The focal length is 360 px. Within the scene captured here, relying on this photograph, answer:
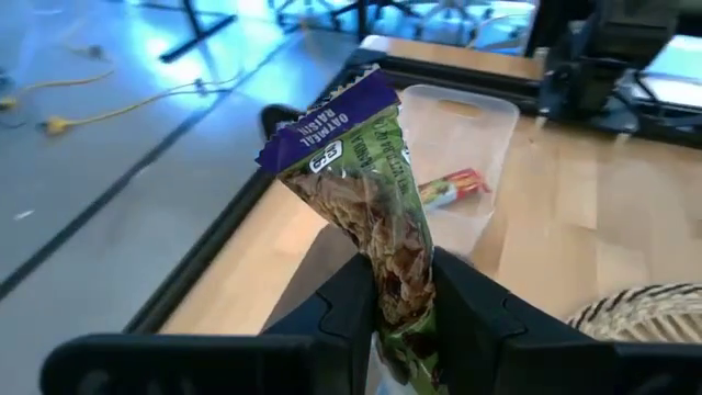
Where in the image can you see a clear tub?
(461, 144)

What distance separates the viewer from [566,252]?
0.374m

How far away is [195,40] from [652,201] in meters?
2.889

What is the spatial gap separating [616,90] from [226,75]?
224.4 cm

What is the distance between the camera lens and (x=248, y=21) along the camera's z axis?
277.2 cm

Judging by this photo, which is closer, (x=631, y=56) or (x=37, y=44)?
(x=631, y=56)

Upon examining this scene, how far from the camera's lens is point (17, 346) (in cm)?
121.2

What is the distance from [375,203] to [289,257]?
1.028ft

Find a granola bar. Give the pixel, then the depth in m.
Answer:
[362, 165], 0.092 m

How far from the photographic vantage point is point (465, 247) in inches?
15.08

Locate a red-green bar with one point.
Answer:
[450, 190]

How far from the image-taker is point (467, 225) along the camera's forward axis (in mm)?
405

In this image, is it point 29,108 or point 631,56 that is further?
point 29,108

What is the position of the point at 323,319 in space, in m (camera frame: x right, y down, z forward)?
(-0.006, 0.021, 0.063)

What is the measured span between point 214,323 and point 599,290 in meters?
0.378

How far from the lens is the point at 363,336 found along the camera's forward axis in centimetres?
7.5

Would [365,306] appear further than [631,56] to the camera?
No

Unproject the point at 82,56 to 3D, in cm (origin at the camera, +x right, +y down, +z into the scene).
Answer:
(-195.2, -103.9, 252.3)

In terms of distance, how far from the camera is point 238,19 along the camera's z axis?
2.809 m

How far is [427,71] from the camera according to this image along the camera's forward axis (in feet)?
1.917
